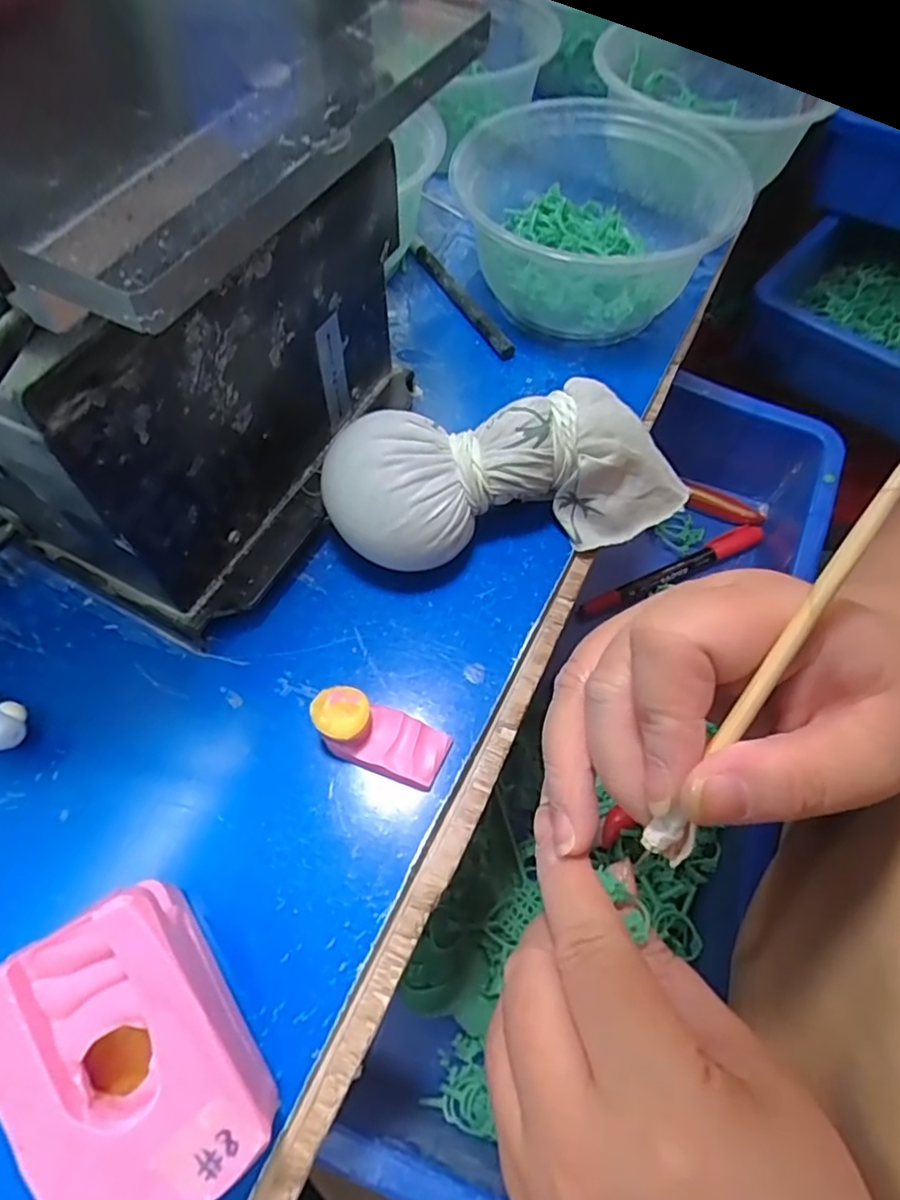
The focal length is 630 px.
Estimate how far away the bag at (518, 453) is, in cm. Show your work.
Edges: (324, 506), (660, 450)
Real span across the view ≈ 13.6 cm
Apparent span = √((660 - 324)² + (506 - 450)²) = 341 px
Distance = focal length · real span / apparent span = 630 · 13.6 / 341 = 25.1 cm
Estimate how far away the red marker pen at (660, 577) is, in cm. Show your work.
Edges: (583, 617), (762, 529)
Real span across the view ≈ 13.2 cm
Apparent span = √((762 - 583)² + (617 - 529)²) = 199 px
Distance = focal length · real span / apparent span = 630 · 13.2 / 199 = 41.8 cm
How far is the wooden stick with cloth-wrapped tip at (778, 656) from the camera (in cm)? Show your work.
Edges: (899, 495), (653, 853)
Real span across the view ≈ 10.1 cm
Apparent span = √((899 - 653)² + (853 - 495)²) = 434 px
Distance = focal length · real span / apparent span = 630 · 10.1 / 434 = 14.7 cm
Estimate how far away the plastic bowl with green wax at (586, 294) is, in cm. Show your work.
Edges: (449, 183), (753, 183)
Real span across the view ≈ 15.3 cm
Apparent span = 753 - 449 = 304 px
Distance = focal length · real span / apparent span = 630 · 15.3 / 304 = 31.7 cm
